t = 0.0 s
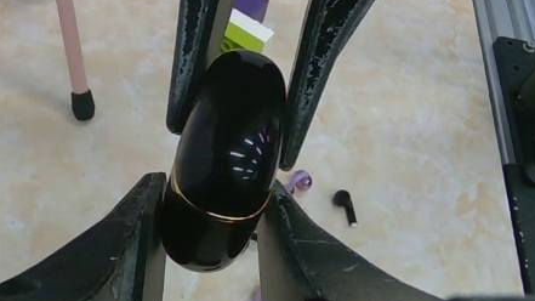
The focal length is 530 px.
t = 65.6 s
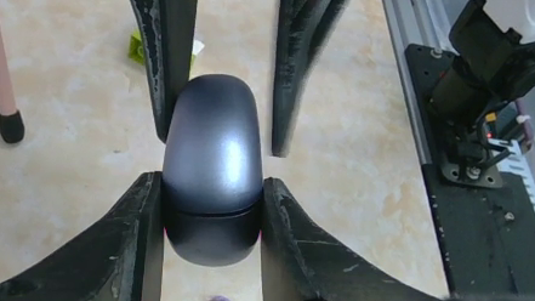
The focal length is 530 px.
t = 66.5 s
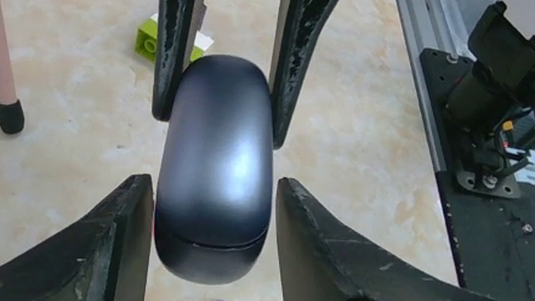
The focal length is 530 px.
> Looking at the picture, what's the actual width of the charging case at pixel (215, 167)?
26 mm
